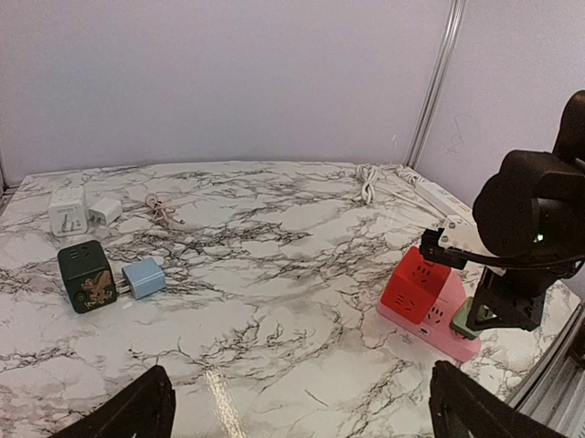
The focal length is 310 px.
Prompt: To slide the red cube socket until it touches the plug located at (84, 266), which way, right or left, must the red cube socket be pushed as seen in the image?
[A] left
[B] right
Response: A

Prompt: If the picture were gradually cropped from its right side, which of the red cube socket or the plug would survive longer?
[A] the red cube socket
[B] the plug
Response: B

